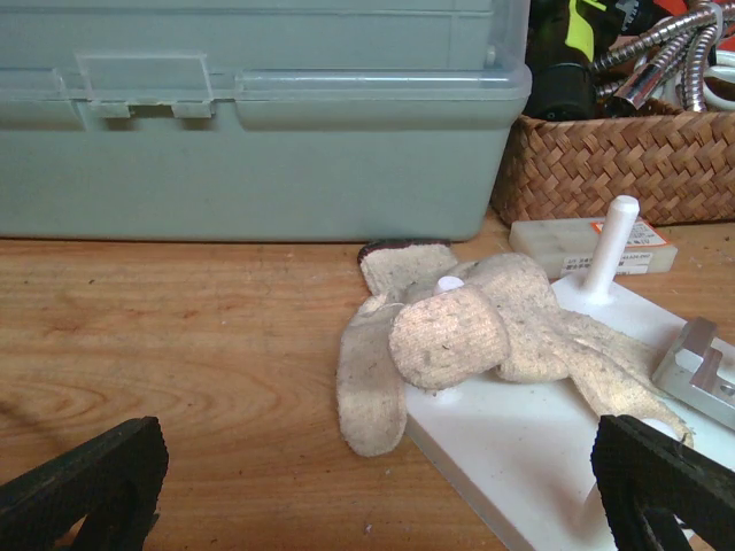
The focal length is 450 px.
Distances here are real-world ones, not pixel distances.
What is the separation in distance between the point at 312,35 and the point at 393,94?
0.180ft

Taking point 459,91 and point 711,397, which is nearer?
point 711,397

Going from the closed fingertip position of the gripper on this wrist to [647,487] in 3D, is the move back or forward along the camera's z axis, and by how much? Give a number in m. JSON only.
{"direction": "back", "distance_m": 0.019}

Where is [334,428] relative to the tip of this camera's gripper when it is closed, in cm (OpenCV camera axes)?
(-1.9, 3.4, 11.0)

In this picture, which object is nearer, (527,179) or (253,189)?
(253,189)

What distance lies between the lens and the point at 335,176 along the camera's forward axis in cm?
28.3

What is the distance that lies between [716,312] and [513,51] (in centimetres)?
19.8

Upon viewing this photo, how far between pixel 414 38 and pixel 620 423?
0.748ft

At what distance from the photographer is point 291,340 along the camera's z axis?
0.251 metres

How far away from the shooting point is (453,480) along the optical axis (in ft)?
0.593

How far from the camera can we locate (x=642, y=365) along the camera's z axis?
208 mm

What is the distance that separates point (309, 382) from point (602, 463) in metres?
0.158

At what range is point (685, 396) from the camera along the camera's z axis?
190 mm

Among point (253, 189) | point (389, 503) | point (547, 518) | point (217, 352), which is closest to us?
point (547, 518)

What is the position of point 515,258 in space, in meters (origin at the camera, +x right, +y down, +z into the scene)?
(0.077, -0.012, 0.247)

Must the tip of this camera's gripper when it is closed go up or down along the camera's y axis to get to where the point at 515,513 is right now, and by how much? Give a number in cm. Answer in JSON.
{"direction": "down", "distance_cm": 5.0}

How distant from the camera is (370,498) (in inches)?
7.04

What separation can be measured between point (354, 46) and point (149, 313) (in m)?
0.196

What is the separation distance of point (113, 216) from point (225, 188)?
8.8 centimetres

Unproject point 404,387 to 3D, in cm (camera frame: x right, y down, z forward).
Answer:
(1.3, 4.8, 20.1)

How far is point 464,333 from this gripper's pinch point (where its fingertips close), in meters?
0.063

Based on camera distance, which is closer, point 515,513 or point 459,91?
point 515,513

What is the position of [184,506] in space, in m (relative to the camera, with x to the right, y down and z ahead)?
(-0.076, 0.090, 0.176)

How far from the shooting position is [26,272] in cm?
30.3

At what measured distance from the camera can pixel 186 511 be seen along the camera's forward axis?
17.5 centimetres

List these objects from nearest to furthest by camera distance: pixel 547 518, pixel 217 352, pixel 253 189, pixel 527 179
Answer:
1. pixel 547 518
2. pixel 217 352
3. pixel 253 189
4. pixel 527 179

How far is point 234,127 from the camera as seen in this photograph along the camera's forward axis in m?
0.260
